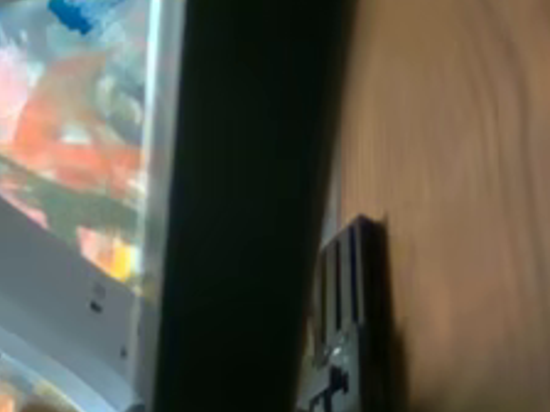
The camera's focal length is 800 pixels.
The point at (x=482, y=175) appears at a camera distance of 54.3 cm.
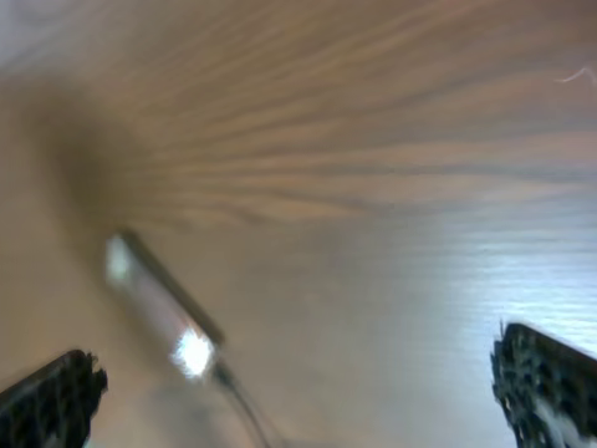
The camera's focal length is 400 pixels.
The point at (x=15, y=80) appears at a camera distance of 42.9 cm.
